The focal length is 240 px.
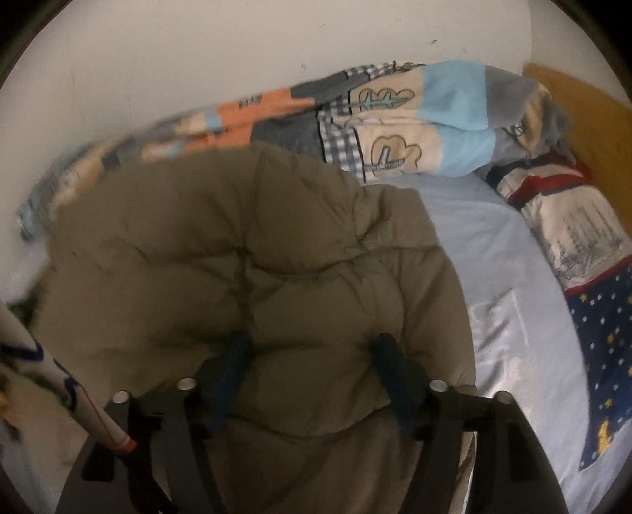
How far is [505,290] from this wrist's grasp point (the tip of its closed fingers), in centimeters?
26.0

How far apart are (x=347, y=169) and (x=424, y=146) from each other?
0.14m

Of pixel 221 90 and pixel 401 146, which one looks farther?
pixel 221 90

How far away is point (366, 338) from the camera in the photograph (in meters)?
0.12

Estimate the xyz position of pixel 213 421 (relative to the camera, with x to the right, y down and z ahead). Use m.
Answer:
(-0.031, 0.047, 0.062)

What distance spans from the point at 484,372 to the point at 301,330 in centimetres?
18.1

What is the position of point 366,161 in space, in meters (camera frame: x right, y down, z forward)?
(0.086, -0.176, 0.348)

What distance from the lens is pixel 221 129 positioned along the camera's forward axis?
395 millimetres

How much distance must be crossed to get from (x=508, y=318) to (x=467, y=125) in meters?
0.31

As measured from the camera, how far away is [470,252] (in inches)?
11.05

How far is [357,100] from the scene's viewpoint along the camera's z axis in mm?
380

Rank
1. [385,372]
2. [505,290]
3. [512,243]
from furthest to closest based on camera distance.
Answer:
1. [512,243]
2. [505,290]
3. [385,372]

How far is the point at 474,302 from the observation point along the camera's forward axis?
22.5cm

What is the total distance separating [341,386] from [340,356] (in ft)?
0.05

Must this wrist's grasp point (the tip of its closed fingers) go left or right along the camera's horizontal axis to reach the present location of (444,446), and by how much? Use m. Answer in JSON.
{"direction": "right", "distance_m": 0.035}

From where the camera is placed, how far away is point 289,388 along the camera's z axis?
0.354 feet

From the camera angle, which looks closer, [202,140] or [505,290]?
[505,290]

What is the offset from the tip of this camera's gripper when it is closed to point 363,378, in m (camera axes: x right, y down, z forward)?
(0.025, 0.017, -0.016)

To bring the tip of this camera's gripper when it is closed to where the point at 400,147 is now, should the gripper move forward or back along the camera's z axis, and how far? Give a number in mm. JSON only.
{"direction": "forward", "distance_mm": 199}

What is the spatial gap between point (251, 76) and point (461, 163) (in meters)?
0.74

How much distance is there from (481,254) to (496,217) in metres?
0.12

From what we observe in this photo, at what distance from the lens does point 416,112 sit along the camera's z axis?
31.2 cm

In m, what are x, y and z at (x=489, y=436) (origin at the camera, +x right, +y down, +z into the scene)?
(0.058, 0.053, 0.049)

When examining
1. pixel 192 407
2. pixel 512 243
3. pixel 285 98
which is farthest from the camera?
pixel 285 98

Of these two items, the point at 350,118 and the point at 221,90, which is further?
the point at 221,90

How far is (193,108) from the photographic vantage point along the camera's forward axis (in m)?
0.70

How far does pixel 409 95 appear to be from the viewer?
33.2 centimetres
